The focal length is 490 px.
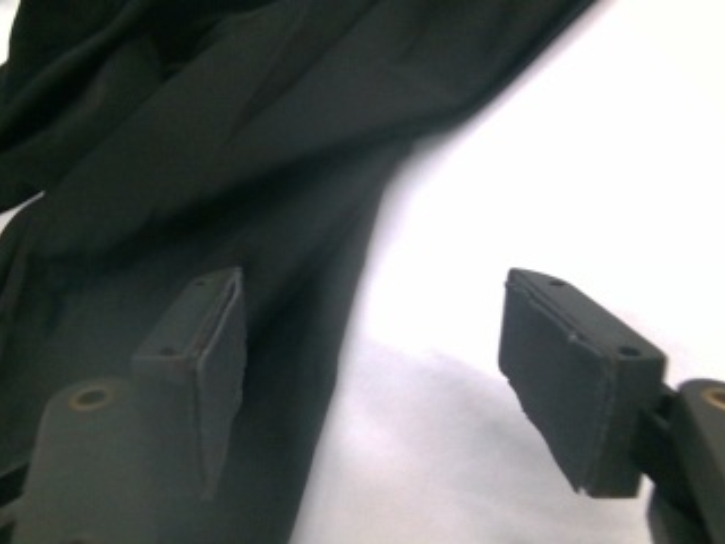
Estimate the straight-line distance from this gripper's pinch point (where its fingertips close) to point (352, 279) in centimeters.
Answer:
2.7

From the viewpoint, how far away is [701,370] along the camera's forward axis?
12.7 centimetres

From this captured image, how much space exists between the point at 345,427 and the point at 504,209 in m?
0.083

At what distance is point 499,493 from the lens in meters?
0.116

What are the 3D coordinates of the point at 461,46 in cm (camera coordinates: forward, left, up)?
(18.2, -3.6, 8.3)

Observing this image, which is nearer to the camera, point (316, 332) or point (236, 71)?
point (316, 332)

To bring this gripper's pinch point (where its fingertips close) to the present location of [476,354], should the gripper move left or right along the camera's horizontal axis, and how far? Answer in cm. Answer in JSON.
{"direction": "right", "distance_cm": 2.9}

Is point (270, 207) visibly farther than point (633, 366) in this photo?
Yes

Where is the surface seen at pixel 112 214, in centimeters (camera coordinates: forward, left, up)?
(15.3, 8.0, 1.9)

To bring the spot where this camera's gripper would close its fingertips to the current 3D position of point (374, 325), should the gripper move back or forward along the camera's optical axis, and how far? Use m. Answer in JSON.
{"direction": "forward", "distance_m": 0.024}

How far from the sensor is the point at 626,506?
109 millimetres

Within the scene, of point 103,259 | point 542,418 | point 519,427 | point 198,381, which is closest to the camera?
point 198,381

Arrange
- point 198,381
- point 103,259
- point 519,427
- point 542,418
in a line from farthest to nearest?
1. point 103,259
2. point 519,427
3. point 542,418
4. point 198,381

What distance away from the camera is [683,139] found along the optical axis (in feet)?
0.545

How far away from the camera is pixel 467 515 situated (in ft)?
0.376

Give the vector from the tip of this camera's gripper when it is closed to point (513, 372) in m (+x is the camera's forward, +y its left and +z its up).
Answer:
(-0.017, -0.027, -0.013)

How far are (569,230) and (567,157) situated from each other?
0.030 metres

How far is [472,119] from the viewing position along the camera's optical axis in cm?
18.2

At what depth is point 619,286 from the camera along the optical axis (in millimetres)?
141

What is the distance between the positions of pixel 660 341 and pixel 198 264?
12.9 centimetres

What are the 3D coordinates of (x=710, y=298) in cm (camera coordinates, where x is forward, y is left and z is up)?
(13.6, -9.2, -0.7)

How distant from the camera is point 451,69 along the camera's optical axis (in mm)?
178

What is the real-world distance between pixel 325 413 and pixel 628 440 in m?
0.067

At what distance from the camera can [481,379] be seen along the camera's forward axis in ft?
0.430

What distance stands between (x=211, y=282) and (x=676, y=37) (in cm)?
20.0

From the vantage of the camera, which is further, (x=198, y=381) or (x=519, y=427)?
(x=519, y=427)
